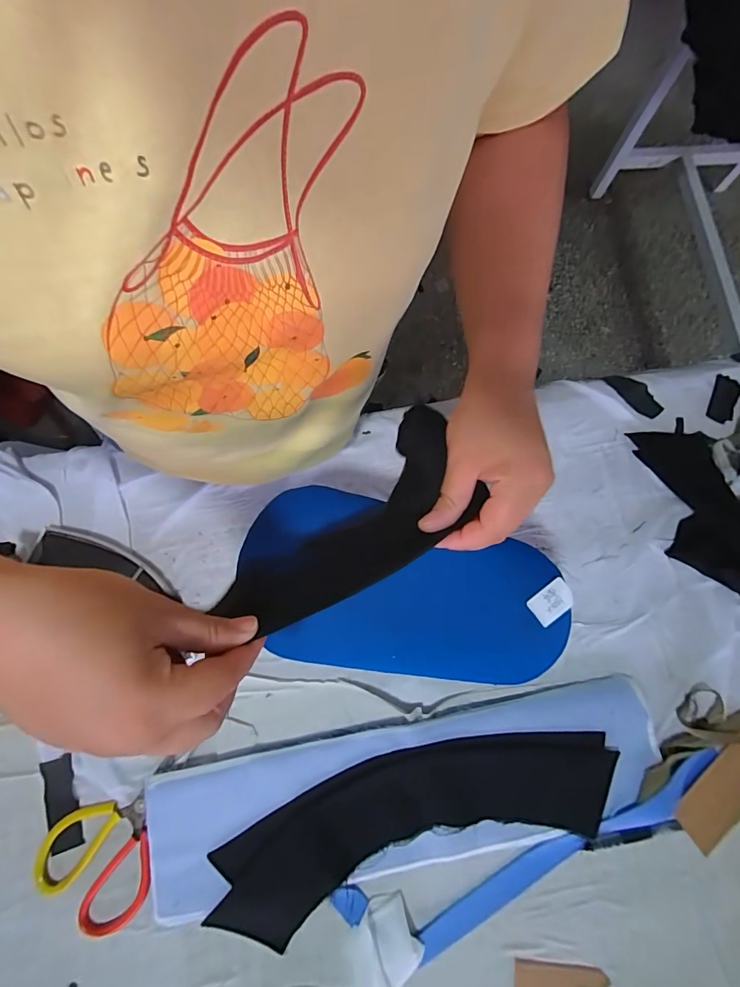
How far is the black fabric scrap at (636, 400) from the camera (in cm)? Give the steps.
Opposite edges: (609, 376), (654, 418)
Physical span: about 7.6 cm
Span in the image = sqrt((654 - 609)^2 + (418 - 376)^2) = 62 px
Focal length: about 410 px
Depth = focal length * physical span / span in the image = 410 * 7.6 / 62 = 50.3 cm
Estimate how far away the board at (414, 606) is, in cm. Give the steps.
Opposite edges: (238, 566), (570, 612)
Physical span: about 28.3 cm
Span in the image = sqrt((570 - 238)^2 + (612 - 566)^2) = 335 px
Depth = focal length * physical span / span in the image = 410 * 28.3 / 335 = 34.6 cm
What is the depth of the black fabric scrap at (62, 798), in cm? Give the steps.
Opposite edges: (54, 758), (68, 850)
Physical span: about 9.1 cm
Span in the image = sqrt((68 - 54)^2 + (850 - 758)^2) = 93 px
Depth = focal length * physical span / span in the image = 410 * 9.1 / 93 = 40.1 cm
